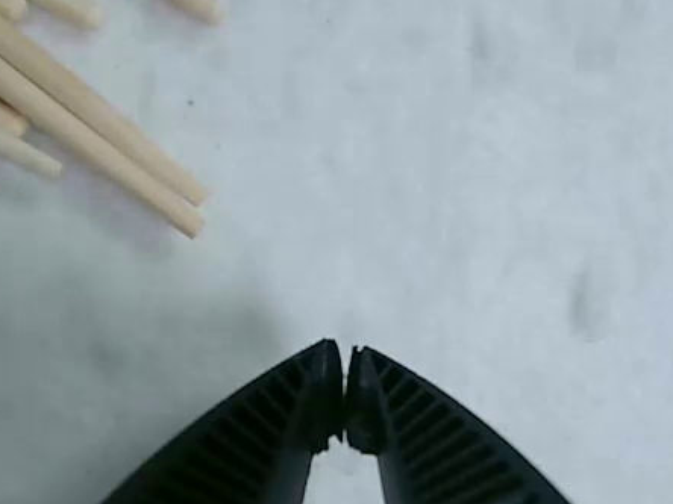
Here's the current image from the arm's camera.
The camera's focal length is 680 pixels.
Input: Depth difference? pixel <285, 224> vs. pixel <466, 492>.
A. 3.0 in B. 11.5 in C. 4.6 in D. 7.3 in
Output: A. 3.0 in
Input: From the camera's viewpoint, is pixel <649, 133> closer in than pixel <308, 416>?
A. Yes B. No
Output: B. No
Input: At what distance from the camera does pixel <605, 424> appear?
A. 7.3 in B. 12.0 in C. 4.5 in
Output: A. 7.3 in
Input: Which one is closer up, pixel <614, 32> or pixel <134, 55>?
A. pixel <134, 55> B. pixel <614, 32>
Output: A. pixel <134, 55>
Input: What distance separates pixel <614, 32> from pixel <134, 55>?
A. 5.3 in B. 3.2 in
Output: A. 5.3 in
